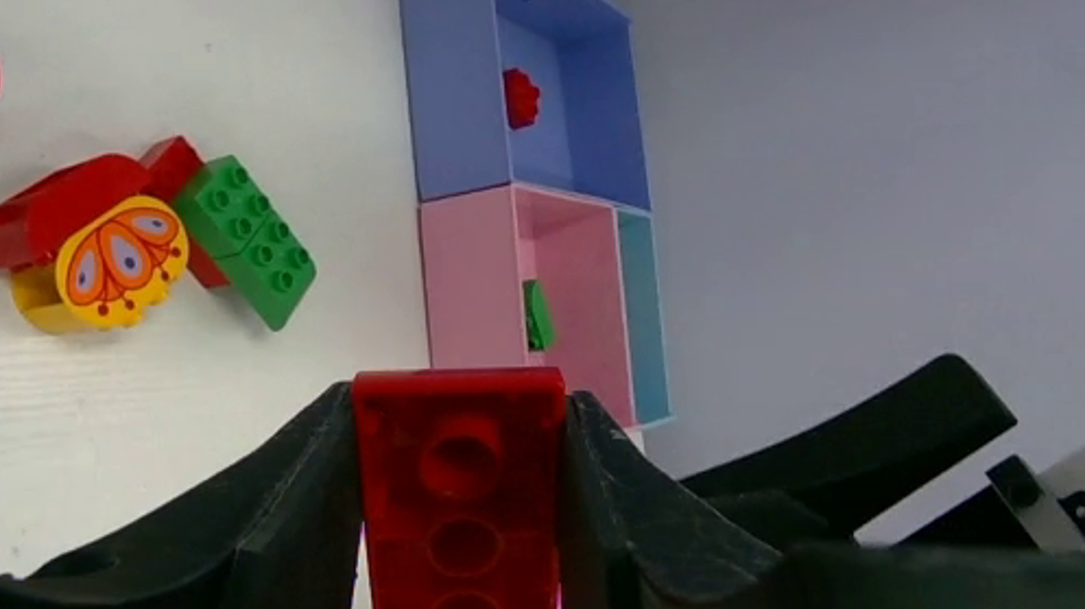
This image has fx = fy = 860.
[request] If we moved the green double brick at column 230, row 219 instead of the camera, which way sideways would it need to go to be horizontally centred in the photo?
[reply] right
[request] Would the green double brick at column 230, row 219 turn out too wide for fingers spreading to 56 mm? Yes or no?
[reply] No.
